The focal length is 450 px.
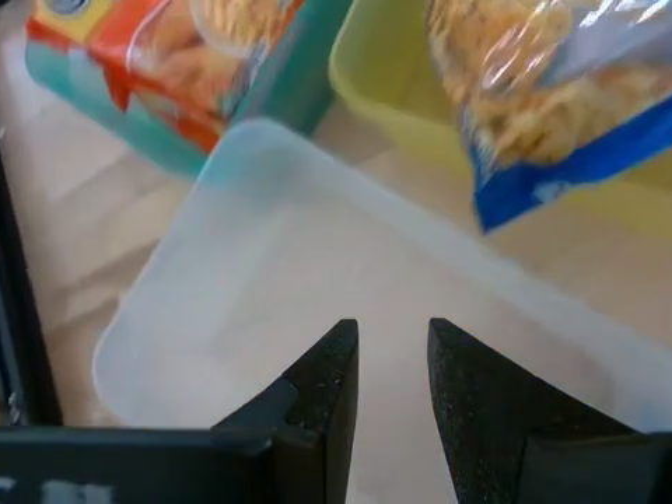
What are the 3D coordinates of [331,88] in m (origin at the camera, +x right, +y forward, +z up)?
(-0.002, 0.226, 0.081)

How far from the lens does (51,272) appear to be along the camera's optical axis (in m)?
0.28

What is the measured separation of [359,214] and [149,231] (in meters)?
0.12

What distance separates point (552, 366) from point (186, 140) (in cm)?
18.7

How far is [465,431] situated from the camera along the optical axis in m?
0.08

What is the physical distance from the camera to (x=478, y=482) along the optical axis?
0.07 meters

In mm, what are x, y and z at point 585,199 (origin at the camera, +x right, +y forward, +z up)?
(107, 190, 22)

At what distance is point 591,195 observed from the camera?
0.599ft

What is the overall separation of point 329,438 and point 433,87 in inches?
7.77

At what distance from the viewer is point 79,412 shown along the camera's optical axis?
0.853ft

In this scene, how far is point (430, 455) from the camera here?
0.20m

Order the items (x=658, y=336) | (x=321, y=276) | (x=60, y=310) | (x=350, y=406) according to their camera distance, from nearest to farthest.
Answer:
(x=350, y=406), (x=658, y=336), (x=321, y=276), (x=60, y=310)

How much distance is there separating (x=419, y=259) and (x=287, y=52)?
0.351 feet

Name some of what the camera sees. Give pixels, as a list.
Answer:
- clear container [247, 280]

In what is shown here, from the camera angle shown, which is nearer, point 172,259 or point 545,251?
point 545,251

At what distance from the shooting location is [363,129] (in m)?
0.23

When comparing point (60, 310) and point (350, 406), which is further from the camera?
point (60, 310)

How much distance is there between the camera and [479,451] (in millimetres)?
72
